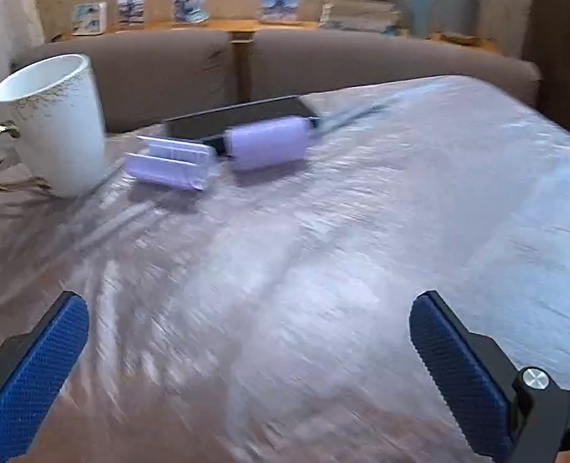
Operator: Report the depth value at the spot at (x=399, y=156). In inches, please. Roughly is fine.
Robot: 14
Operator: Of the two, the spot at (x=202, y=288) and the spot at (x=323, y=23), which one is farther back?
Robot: spot at (x=323, y=23)
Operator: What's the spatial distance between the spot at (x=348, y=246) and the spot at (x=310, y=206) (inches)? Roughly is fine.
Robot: 2
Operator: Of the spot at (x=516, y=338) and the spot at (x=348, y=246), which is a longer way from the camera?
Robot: spot at (x=348, y=246)
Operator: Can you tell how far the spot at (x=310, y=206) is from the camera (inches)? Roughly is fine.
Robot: 12
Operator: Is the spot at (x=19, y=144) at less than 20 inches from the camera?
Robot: Yep.
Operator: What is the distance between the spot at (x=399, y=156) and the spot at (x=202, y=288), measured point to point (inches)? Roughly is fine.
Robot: 9
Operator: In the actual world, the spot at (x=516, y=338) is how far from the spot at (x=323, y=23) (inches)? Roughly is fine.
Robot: 46
